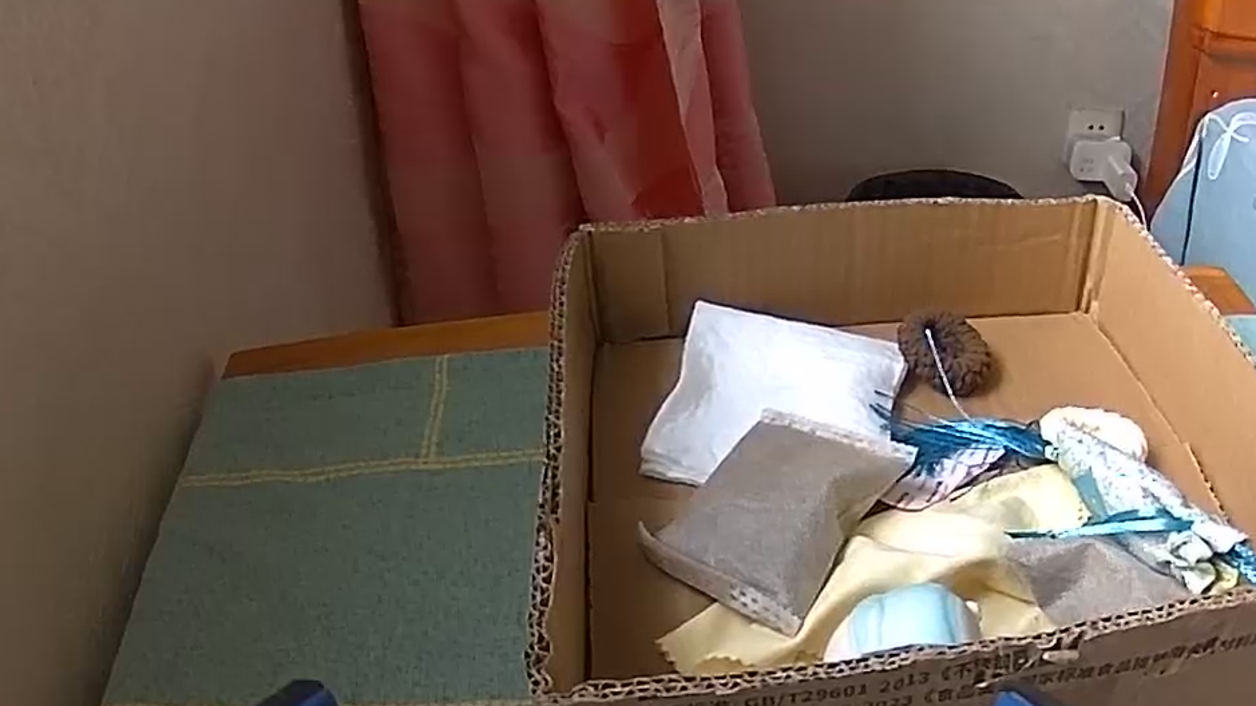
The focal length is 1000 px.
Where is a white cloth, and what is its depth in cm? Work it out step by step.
Position in the image: (747, 363)
Endpoints: (673, 388), (889, 434)
Size in pixels = sqrt((889 - 673)^2 + (434 - 388)^2) = 221 px
True size ≈ 8.8 cm
Depth = focal length * true size / size in pixels = 1000 * 8.8 / 221 = 39.8 cm
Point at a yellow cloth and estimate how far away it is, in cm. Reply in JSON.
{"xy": [955, 544], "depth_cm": 31.1}
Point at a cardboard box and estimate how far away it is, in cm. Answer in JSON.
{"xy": [1081, 308], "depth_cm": 45.4}
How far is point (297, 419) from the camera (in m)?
0.440
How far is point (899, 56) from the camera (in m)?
1.171
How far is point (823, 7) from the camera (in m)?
1.126
